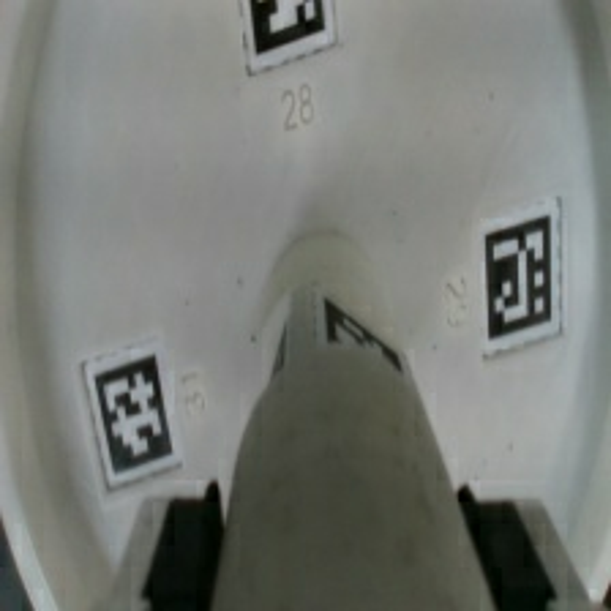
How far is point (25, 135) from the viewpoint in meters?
0.12

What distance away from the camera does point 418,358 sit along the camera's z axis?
0.14 metres

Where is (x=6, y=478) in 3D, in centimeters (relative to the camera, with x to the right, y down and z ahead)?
(-9.2, 3.0, 13.0)

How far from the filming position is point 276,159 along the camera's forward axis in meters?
0.13

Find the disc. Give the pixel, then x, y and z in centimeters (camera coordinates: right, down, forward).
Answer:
(165, 219), at (-4.4, -1.4, 13.0)

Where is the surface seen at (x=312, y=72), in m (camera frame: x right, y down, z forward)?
(0.001, -0.037, 0.124)

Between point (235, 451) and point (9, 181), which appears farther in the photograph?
point (235, 451)

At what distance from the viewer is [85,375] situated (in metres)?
0.14

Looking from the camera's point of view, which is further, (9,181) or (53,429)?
(53,429)

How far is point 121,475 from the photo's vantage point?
0.14m

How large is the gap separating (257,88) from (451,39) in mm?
56

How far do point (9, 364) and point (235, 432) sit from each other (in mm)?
68

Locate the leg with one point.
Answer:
(342, 451)

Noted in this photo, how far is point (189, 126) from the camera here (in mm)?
126

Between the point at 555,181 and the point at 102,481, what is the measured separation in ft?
0.50

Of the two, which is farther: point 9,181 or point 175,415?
point 175,415

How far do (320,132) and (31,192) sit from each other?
8.4 centimetres

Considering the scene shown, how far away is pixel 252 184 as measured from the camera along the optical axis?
129 millimetres

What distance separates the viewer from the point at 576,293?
137mm
